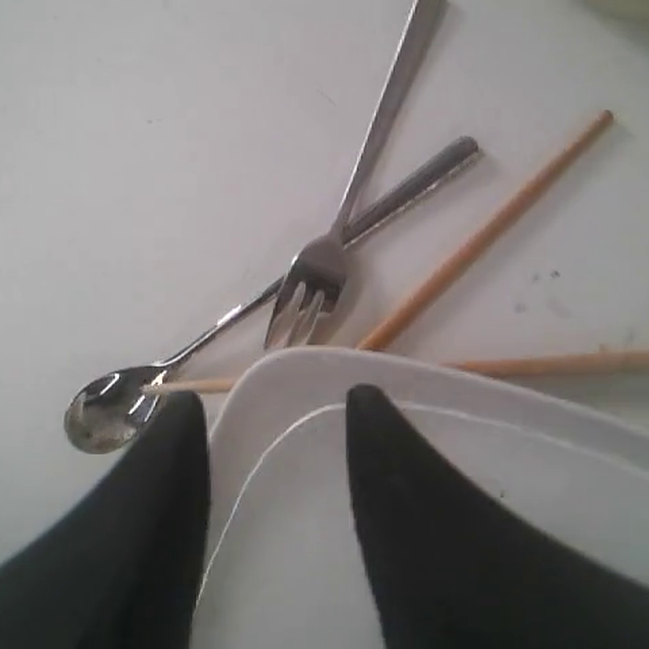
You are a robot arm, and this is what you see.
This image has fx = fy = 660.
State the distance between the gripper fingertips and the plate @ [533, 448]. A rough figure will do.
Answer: 179 mm
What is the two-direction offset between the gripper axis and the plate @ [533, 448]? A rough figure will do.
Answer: 108 mm to the right; 75 mm down
